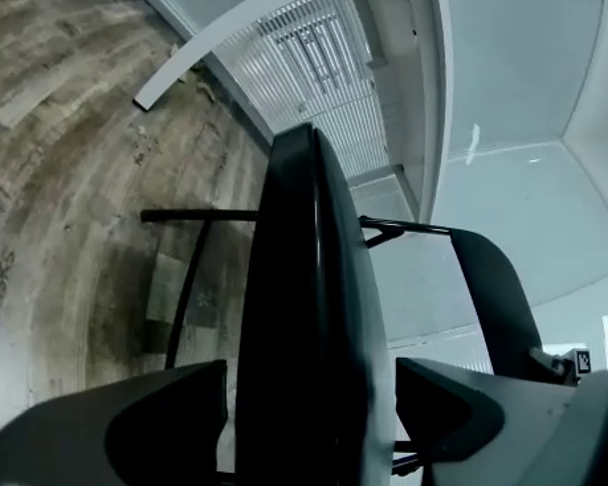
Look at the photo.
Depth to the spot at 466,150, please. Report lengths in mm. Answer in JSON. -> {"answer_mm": 1197}
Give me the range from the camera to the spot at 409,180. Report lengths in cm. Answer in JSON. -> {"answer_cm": 107.3}
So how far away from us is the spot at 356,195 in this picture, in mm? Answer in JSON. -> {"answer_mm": 1494}
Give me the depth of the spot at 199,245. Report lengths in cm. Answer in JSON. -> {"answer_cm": 49.9}
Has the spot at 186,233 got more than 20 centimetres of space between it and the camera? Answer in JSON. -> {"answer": true}
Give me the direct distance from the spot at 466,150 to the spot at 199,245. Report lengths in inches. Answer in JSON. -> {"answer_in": 70.6}
